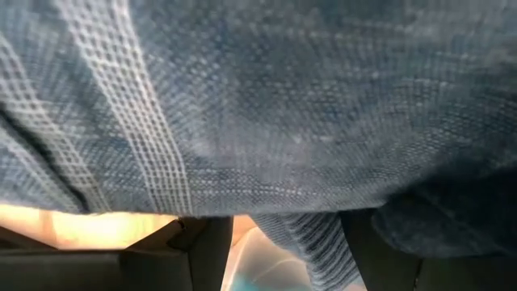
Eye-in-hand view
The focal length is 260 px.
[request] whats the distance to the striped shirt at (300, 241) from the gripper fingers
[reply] Approx. 2.2cm.
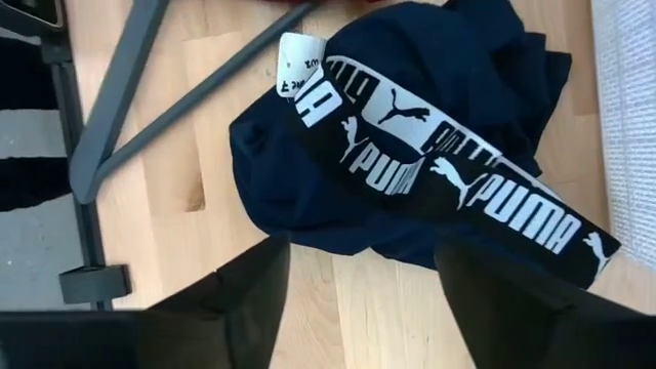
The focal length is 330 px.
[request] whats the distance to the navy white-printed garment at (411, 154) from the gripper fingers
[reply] Approx. 12.7cm.
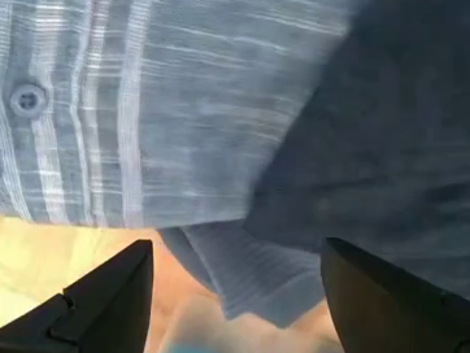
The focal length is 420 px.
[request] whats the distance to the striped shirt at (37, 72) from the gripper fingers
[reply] Approx. 9.4cm.
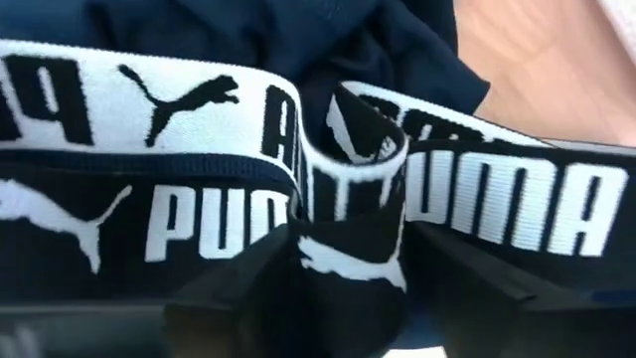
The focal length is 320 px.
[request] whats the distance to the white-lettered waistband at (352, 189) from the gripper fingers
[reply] Approx. 3.8cm.
